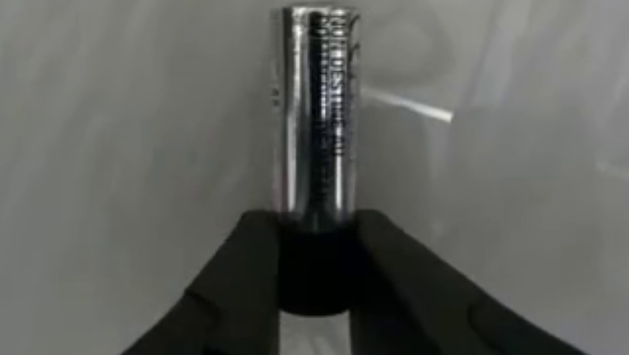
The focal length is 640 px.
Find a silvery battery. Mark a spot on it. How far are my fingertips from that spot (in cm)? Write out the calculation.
Where the fingertips would meet: at (310, 242), depth ≈ 11.0 cm
Silvery battery: at (320, 136), depth ≈ 9.6 cm
Forward = object depth - fingertip depth = 9.6 - 11.0 = -1.4 cm
Right of the fingertips ≈ 0.0 cm
Down from the fingertips ≈ -1.8 cm
Straight-line distance = √(forward² + right² + down²) = √((-1.4)² + 0.0² + (-1.8)²) = 2.3 cm
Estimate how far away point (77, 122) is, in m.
0.113
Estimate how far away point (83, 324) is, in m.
0.118
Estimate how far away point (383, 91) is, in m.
0.111
